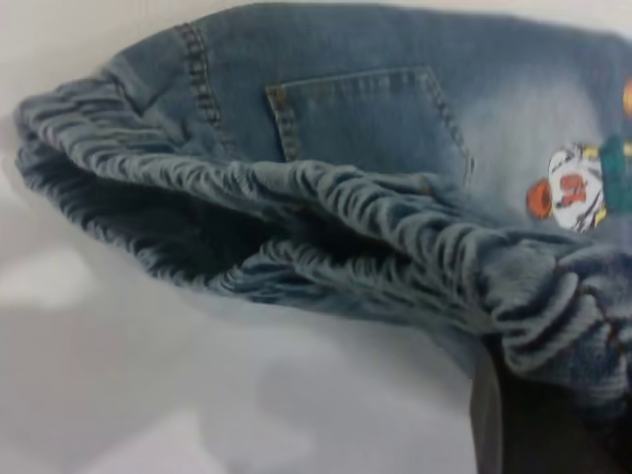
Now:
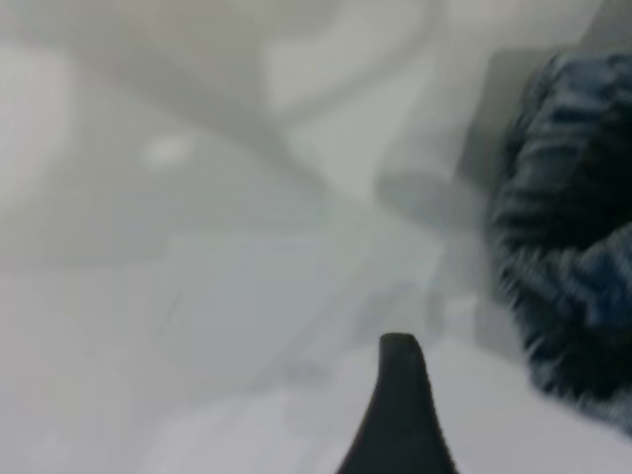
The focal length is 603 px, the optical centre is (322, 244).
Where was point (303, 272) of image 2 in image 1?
out of view
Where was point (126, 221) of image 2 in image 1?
out of view
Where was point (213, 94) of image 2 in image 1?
out of view
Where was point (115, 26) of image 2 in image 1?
out of view
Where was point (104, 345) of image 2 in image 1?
out of view
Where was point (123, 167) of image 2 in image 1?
out of view
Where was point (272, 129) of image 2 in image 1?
out of view
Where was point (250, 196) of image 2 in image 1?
out of view
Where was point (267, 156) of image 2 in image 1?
out of view
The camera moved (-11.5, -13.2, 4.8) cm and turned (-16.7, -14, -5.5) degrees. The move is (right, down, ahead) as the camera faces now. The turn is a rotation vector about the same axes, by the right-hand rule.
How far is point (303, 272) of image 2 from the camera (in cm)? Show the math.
Same point in image 1: out of view, so can't triangulate
Depth ≈ 20.5 cm
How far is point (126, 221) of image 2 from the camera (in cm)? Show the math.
Same point in image 1: out of view, so can't triangulate
Depth ≈ 18.3 cm
